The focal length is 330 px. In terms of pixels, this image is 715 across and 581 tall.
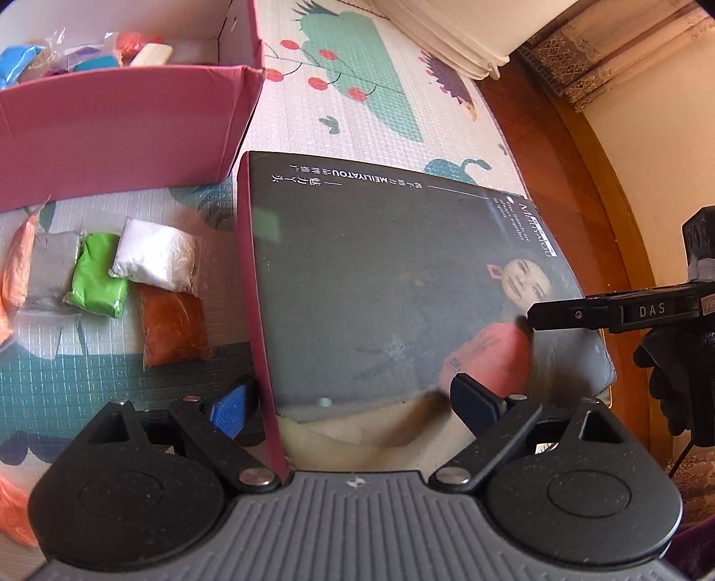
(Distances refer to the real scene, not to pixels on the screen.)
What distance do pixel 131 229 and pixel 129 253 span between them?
0.014 meters

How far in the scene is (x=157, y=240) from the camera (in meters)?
0.160

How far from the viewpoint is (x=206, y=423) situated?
7.9cm

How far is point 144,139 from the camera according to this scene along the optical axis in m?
0.151

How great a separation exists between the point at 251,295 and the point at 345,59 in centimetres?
37.8

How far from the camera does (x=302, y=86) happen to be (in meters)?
0.303

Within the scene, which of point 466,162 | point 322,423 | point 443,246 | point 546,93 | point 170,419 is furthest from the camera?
point 546,93

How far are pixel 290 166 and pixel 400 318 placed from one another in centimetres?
10.8

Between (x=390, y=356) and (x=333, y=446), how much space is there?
0.049 metres

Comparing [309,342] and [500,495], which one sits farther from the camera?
[309,342]

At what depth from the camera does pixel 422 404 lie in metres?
0.146

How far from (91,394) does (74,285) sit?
0.065 m

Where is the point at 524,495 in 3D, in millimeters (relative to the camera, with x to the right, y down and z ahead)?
(33, 38, 50)

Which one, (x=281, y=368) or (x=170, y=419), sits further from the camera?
(x=281, y=368)

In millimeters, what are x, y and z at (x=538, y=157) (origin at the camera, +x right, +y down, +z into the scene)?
(414, -315, 625)

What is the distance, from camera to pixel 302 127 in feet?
0.941

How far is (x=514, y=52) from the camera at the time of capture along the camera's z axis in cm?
102.6

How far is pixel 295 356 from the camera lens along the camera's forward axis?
13.4 centimetres

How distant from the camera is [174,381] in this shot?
18.0cm

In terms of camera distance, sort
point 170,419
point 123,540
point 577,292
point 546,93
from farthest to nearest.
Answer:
point 546,93
point 577,292
point 170,419
point 123,540

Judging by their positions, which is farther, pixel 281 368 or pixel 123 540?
pixel 281 368

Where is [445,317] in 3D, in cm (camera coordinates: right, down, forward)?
(4.9, 1.0, 17.5)

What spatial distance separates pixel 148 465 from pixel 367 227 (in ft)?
0.509
